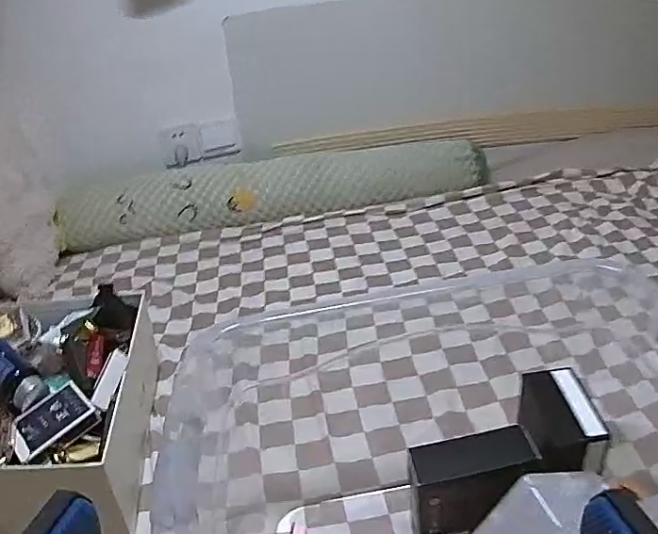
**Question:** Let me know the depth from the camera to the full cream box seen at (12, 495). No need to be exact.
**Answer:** 46cm.

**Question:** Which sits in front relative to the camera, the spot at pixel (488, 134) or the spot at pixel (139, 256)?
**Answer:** The spot at pixel (139, 256).

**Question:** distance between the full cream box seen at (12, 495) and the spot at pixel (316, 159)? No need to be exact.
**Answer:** 86cm.

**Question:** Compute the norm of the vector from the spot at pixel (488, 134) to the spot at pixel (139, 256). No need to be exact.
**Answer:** 80cm.

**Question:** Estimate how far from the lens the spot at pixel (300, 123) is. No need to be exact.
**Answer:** 121cm.

